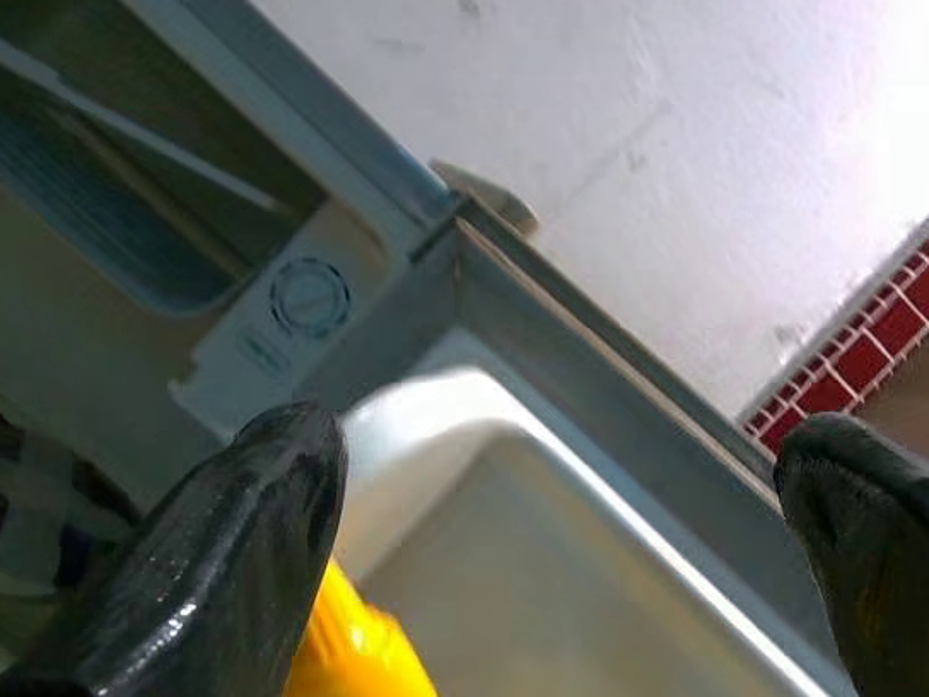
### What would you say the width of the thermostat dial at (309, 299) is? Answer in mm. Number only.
42

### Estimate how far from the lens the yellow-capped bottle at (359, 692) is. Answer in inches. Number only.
4.8

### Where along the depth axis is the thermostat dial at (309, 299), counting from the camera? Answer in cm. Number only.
35.6

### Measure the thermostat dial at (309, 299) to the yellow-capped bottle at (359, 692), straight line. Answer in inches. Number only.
10.6

